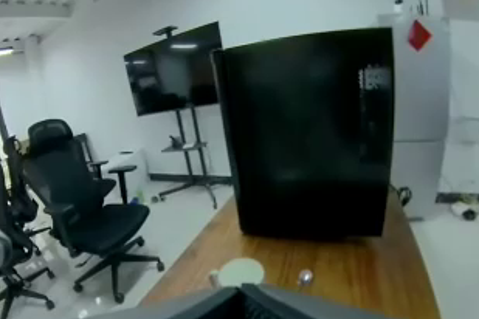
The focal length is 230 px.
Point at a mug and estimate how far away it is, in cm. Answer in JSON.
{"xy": [239, 271], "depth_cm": 39.9}
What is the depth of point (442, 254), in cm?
119.7
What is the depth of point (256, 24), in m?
1.877
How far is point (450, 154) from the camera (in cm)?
155.9
